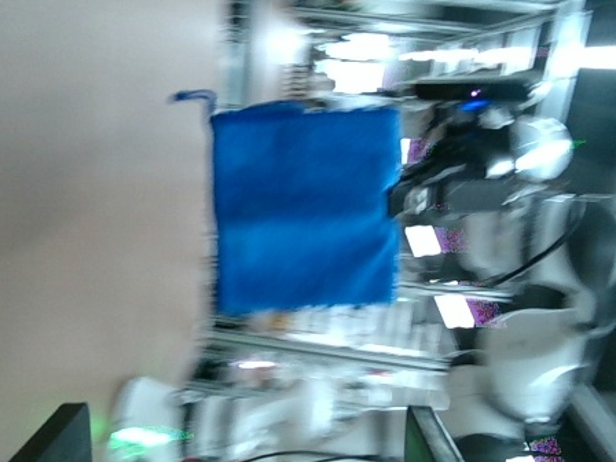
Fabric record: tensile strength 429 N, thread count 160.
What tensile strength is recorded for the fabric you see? Its recorded tensile strength is 429 N.
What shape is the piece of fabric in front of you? It is roughly square.
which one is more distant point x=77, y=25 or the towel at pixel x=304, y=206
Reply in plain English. Point x=77, y=25, it's more distant.
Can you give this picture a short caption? Blue cloth near a robot arm
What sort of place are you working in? It looks like a robotics lab or workshop, with robot arms and metal framing around.
